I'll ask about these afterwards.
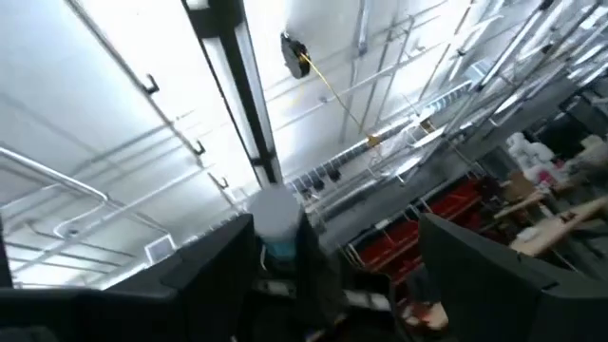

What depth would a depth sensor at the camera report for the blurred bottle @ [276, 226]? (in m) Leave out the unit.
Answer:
0.15
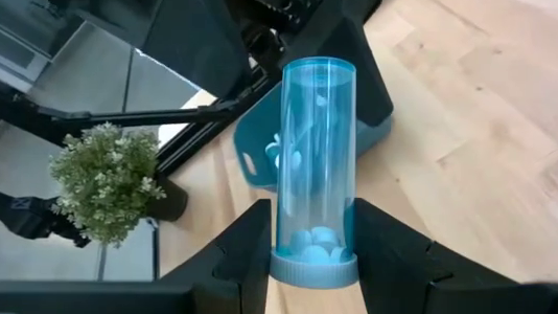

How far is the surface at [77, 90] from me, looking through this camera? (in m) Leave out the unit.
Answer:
4.32
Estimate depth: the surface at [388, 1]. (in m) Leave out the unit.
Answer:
0.54
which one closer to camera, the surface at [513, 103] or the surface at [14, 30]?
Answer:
surface at [513, 103]
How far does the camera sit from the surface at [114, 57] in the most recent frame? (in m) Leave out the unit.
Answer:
4.08
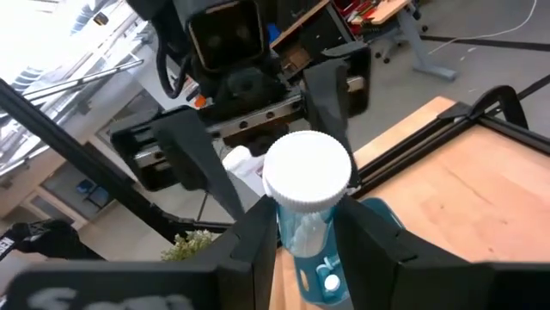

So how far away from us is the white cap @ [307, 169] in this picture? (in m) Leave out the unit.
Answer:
0.08
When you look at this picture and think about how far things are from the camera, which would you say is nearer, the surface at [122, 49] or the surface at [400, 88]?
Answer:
surface at [400, 88]
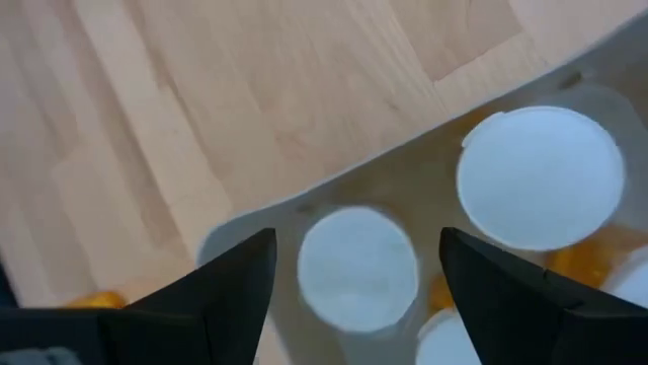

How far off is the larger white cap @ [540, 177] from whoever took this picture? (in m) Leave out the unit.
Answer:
0.10
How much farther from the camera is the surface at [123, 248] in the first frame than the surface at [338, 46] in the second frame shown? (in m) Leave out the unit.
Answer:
3.40
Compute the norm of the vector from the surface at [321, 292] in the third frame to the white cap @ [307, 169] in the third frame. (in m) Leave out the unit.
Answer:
0.50
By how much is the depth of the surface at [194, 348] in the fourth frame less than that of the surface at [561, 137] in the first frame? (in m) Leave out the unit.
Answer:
4.42
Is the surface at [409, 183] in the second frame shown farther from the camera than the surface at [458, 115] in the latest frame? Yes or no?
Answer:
Yes
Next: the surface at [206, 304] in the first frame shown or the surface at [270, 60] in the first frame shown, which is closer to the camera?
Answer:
surface at [206, 304] in the first frame shown
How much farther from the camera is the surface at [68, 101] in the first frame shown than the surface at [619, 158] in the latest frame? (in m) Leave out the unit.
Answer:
1.84
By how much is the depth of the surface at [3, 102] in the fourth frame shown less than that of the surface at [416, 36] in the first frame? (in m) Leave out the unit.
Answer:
3.03
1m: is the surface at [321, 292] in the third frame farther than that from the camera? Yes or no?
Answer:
No
